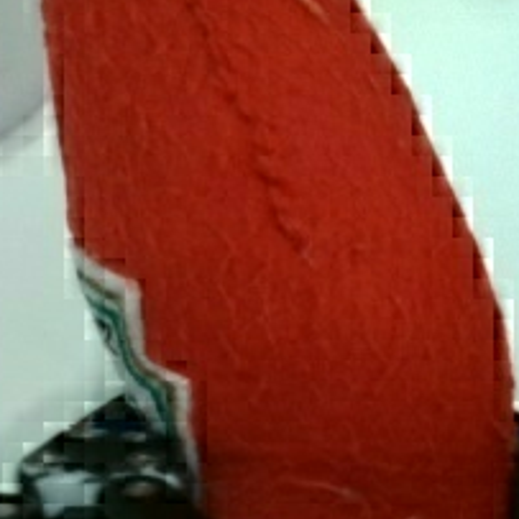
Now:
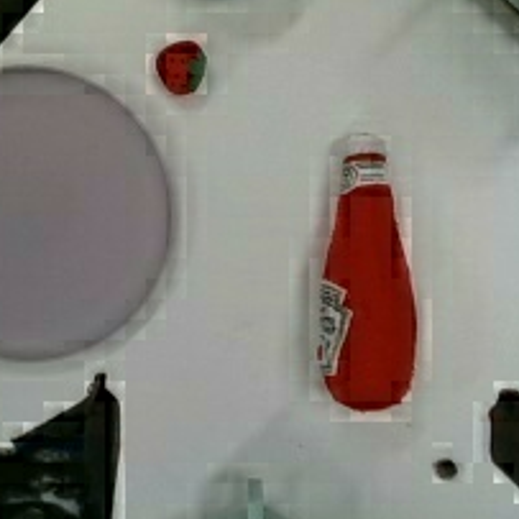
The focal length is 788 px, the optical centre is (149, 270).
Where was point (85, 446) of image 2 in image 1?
on the gripper
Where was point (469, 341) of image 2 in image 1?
out of view
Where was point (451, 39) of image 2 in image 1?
out of view
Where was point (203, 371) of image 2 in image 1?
out of view
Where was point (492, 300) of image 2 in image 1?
out of view
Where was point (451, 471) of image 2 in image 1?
out of view
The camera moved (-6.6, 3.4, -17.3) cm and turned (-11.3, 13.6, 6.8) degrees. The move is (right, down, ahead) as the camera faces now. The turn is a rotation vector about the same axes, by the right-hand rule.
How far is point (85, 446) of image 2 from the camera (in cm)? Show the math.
In image 1: it moves with the camera, so can't triangulate
Depth by eye ≈ 12.5 cm
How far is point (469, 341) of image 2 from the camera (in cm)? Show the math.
In image 1: out of view, so can't triangulate
Depth by eye ≈ 57.8 cm
